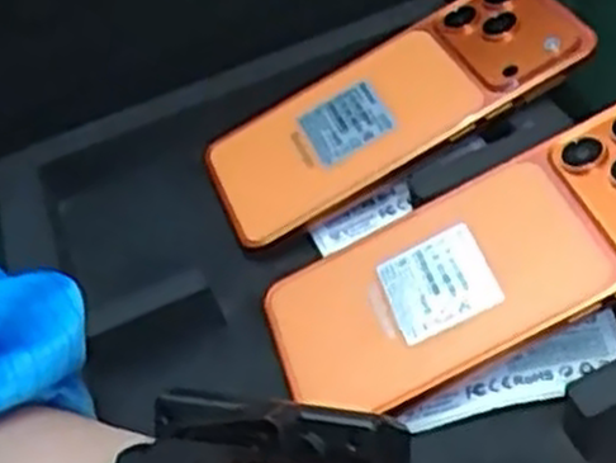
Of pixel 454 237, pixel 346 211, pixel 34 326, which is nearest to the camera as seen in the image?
pixel 34 326

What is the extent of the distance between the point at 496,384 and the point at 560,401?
22 mm

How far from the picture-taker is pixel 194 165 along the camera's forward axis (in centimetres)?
44.7

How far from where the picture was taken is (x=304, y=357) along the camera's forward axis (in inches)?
13.70

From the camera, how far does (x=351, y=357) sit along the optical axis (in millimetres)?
339

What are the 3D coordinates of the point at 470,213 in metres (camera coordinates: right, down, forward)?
(0.060, -0.007, 0.361)

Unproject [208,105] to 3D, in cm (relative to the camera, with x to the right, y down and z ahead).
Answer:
(-4.5, -5.7, 45.6)

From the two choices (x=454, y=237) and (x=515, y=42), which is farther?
(x=515, y=42)

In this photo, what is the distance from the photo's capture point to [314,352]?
0.346m

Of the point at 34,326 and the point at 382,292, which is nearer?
the point at 34,326

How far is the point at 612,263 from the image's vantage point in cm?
31.7

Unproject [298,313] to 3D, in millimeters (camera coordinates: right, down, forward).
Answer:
(-3, 30, 360)

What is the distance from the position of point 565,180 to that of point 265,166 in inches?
5.26

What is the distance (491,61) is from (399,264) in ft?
0.358

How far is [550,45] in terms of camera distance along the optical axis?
1.302 ft

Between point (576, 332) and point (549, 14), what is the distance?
14.9 cm

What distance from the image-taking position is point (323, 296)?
14.18 inches

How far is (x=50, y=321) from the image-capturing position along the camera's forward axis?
0.927ft

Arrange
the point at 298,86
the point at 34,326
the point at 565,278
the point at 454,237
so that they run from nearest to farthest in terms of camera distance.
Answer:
the point at 34,326 < the point at 565,278 < the point at 454,237 < the point at 298,86

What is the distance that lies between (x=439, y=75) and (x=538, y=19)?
0.047m

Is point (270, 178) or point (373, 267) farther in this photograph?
point (270, 178)

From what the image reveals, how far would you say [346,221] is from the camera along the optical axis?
15.72 inches

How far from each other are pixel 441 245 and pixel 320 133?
0.097 metres
